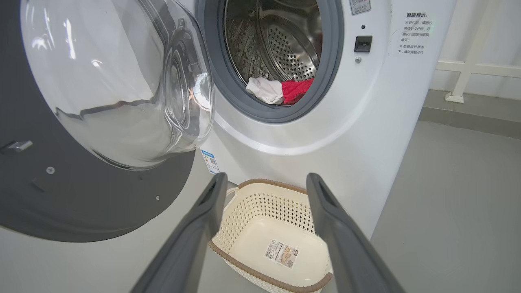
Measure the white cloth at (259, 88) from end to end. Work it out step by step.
Real span ≈ 10.3 cm
Endpoints: (246, 86), (282, 94)
Span in pixels = sqrt((282 - 246)^2 + (94 - 86)^2) = 37 px
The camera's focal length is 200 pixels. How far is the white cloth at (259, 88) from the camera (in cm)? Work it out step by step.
Distance from the camera = focal length * real span / span in pixels = 200 * 10.3 / 37 = 55.7 cm
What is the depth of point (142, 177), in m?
0.306
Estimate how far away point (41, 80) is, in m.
0.174
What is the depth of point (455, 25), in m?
0.869
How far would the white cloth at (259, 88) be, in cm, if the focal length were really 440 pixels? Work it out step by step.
Distance from the camera = focal length * real span / span in pixels = 440 * 10.3 / 37 = 122.5 cm
